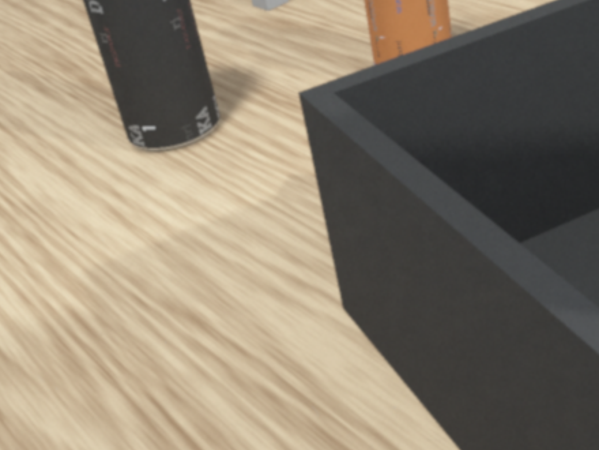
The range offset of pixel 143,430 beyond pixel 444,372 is 2.5 inches.
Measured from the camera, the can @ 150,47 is 23.9 inches away.
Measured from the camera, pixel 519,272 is 11.2 inches away.
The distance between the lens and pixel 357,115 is 15.2 inches.
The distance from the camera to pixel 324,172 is 16.6 inches.
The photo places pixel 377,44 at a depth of 25.7 inches.
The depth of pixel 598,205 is 19.8 inches.
